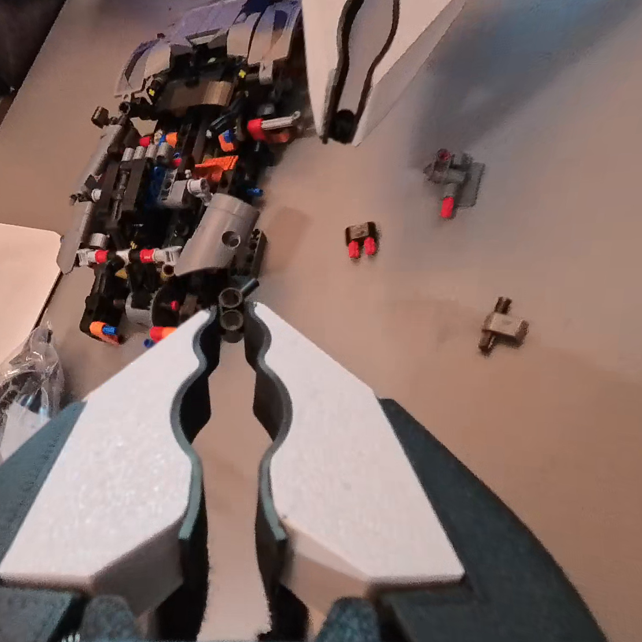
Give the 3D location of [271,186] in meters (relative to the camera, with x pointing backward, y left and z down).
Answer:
(-0.285, 0.033, -0.079)

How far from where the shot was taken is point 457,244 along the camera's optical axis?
0.779ft

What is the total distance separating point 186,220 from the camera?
248 millimetres

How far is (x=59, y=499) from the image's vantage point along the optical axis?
65 millimetres

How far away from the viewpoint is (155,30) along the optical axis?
15.21 inches

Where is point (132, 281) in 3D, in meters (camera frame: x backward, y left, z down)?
(-0.246, 0.106, -0.021)

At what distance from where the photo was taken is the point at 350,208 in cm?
26.2

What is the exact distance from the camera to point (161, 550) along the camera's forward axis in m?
0.06

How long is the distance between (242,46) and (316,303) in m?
0.15

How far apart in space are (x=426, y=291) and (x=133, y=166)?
0.15 metres

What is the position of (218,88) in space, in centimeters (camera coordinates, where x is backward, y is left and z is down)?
(-27.0, 6.1, -13.1)

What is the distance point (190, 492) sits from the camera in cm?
7.0

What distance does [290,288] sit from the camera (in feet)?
0.83

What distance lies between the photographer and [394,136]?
0.897ft
